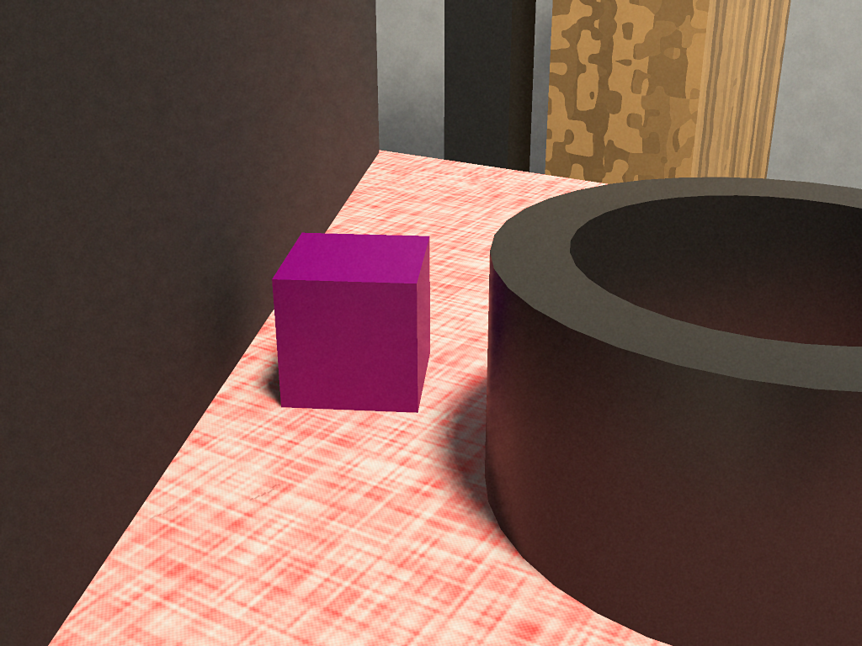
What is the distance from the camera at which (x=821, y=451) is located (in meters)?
0.135

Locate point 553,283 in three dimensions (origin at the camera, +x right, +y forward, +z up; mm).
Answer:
(20, 166, 7)

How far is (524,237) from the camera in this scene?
0.188 metres

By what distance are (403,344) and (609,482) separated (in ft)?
0.250

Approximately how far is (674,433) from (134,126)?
109mm

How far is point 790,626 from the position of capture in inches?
5.78

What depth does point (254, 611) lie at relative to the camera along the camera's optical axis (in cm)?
16.3

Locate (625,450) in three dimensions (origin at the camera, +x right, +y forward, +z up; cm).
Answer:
(2.9, 14.8, -1.9)

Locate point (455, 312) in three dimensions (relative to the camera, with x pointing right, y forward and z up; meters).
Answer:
(0.007, 0.277, 0.003)

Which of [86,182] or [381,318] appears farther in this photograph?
[381,318]

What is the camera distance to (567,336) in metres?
0.150

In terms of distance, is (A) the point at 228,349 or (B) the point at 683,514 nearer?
(B) the point at 683,514

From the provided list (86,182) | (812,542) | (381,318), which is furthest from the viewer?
(381,318)

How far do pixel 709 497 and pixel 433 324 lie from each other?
0.441ft

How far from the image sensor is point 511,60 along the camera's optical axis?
5.516ft

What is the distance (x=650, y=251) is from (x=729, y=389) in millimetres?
82

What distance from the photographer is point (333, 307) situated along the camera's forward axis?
215 mm

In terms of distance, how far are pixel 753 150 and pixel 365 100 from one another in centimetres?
150.4

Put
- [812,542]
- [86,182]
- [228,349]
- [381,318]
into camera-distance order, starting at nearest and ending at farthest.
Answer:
[812,542]
[86,182]
[381,318]
[228,349]

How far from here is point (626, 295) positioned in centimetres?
21.5

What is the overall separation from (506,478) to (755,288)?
0.264ft

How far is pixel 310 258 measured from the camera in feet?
0.741
